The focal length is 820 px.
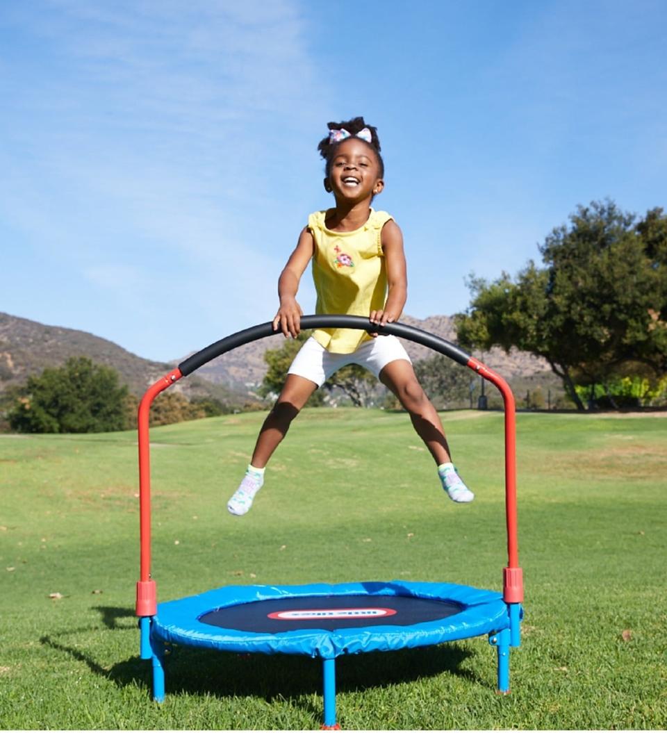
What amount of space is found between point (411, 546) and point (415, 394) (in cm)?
679

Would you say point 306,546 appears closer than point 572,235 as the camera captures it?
Yes

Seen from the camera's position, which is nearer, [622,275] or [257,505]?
[257,505]

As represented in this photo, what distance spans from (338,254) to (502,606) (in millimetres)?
1721

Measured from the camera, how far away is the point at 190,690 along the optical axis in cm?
359

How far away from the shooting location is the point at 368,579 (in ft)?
25.7

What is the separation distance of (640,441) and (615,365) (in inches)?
640

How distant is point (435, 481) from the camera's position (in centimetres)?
1568

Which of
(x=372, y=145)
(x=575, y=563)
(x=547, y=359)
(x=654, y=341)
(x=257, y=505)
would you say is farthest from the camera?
(x=547, y=359)

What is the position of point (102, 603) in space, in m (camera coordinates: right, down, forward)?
(-1.99, 2.04, 7.09)

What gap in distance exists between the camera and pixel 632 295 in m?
27.5

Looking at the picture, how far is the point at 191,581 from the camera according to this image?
8.27 meters

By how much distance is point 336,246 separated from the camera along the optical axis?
3840 millimetres

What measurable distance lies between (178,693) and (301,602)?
942mm

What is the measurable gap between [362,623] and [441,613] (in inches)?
16.7

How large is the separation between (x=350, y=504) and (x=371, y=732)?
431 inches

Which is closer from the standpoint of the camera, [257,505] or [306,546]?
[306,546]

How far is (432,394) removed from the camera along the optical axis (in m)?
61.3

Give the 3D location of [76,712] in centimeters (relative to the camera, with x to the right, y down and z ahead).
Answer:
(-101, 136, 323)

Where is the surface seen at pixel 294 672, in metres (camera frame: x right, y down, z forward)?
(-0.18, 1.43, 3.85)

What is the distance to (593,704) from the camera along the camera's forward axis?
314 cm

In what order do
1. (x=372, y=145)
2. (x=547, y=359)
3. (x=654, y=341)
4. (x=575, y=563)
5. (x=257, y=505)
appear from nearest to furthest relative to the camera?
(x=372, y=145), (x=575, y=563), (x=257, y=505), (x=654, y=341), (x=547, y=359)

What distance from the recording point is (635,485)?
50.4 feet
